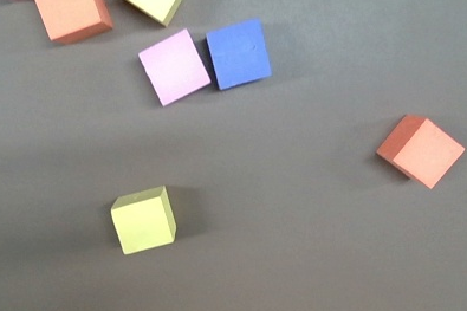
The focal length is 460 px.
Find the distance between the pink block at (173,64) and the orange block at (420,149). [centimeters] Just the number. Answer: 29.6
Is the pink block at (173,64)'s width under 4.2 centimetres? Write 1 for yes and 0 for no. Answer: 0
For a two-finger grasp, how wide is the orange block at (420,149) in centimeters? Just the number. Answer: 8.0
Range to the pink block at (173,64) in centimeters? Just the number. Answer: 49.1
